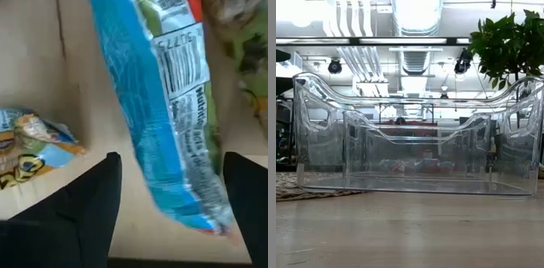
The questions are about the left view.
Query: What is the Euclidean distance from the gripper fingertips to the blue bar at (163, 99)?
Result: around 0.041 m
